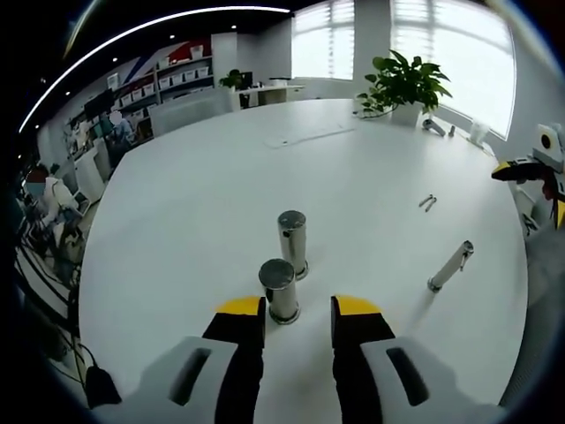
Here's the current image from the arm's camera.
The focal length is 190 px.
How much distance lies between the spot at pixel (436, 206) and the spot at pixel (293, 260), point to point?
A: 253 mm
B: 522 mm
A: 253 mm
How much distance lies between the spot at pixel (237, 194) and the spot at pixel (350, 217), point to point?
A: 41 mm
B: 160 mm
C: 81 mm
B: 160 mm
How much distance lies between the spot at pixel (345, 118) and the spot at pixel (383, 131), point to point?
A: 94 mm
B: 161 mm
B: 161 mm
